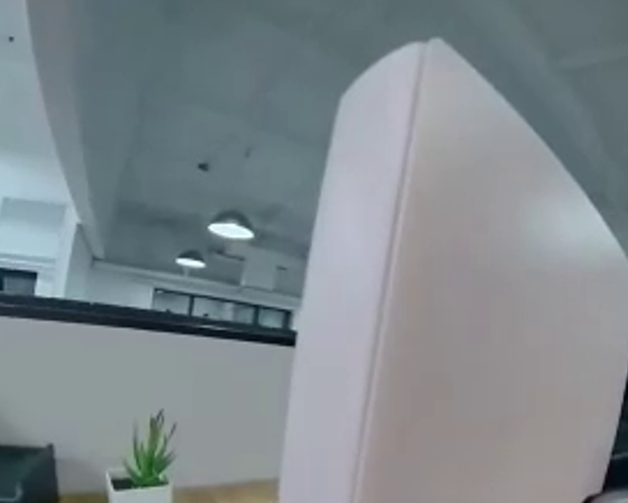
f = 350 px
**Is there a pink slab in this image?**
Yes

